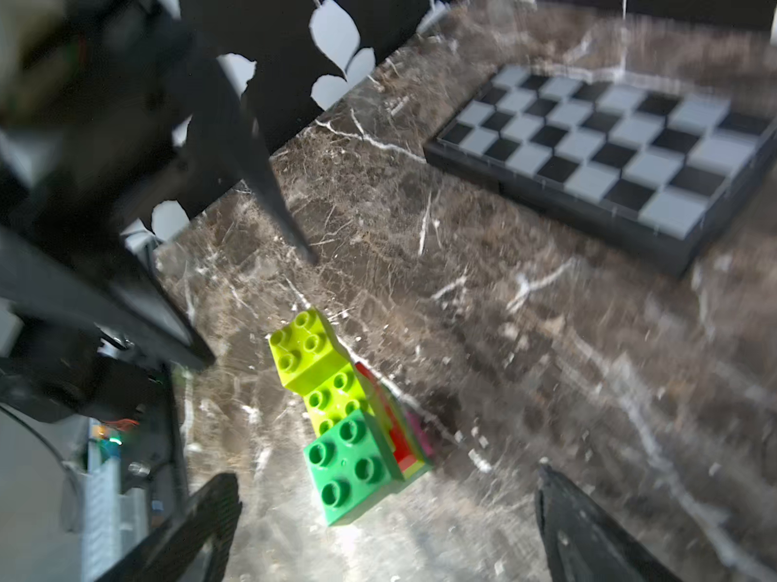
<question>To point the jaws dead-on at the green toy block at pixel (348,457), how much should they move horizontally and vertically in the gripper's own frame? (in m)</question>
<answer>left 0.016, down 0.029</answer>
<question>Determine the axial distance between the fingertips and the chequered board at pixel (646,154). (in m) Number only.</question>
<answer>0.241</answer>
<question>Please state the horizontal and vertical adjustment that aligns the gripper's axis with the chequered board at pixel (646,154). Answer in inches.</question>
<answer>right 8.7, up 2.6</answer>
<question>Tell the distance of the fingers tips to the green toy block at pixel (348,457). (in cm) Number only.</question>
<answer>4.6</answer>
